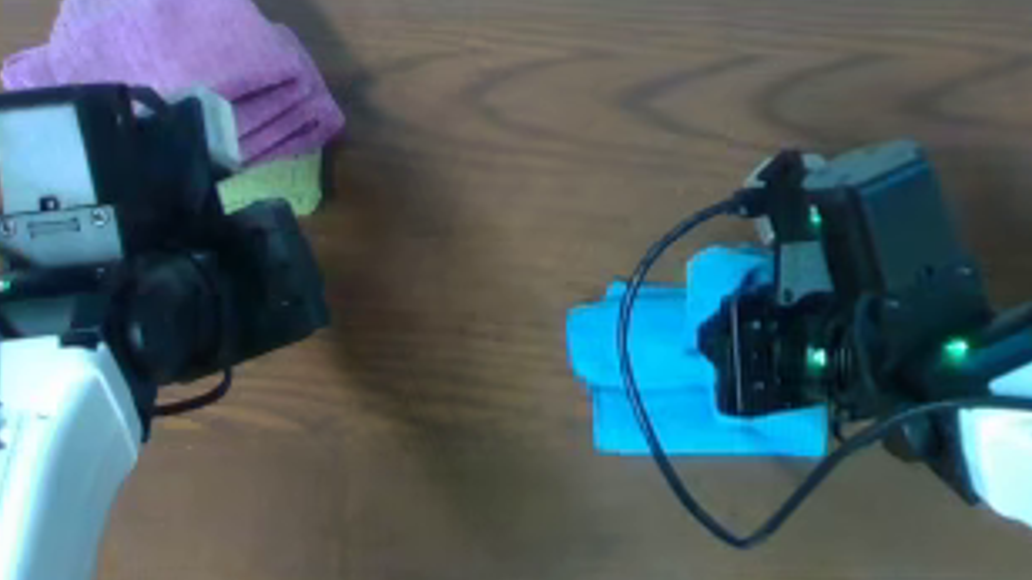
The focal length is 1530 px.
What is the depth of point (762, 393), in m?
0.789
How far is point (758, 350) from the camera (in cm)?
78.4
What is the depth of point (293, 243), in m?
0.735
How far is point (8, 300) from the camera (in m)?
0.577
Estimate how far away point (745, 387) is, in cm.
78.2
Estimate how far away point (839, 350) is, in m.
0.746
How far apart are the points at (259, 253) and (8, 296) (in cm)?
17.2
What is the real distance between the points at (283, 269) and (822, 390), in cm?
26.9
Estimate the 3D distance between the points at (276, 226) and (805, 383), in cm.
26.9
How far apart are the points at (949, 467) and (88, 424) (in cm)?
34.5
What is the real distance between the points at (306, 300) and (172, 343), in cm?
11.5
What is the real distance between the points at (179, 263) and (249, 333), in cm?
5.9
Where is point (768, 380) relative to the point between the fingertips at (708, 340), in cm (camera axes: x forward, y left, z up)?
-9.3, -3.2, -3.2
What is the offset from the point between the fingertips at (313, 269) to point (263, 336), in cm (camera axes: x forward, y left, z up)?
-9.2, 0.0, -4.8
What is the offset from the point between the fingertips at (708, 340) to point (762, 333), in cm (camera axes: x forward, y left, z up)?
-10.0, -2.9, -0.8
